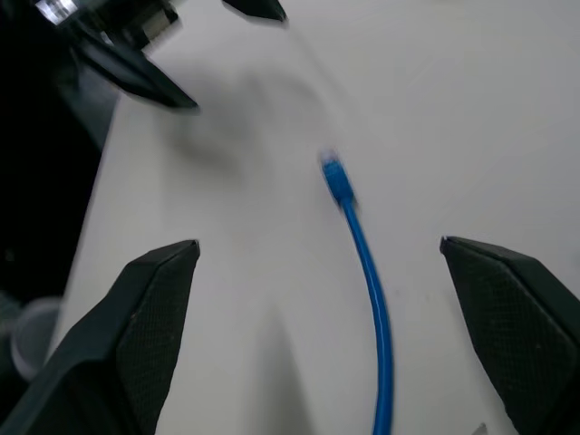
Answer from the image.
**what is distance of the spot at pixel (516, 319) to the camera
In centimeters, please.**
about 6.9 centimeters

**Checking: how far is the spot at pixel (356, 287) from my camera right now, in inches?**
about 6.0 inches

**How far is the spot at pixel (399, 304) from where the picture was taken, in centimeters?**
about 14.1 centimeters

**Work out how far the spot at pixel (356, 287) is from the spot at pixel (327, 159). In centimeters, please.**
about 8.1 centimeters

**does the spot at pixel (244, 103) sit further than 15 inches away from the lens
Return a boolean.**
false

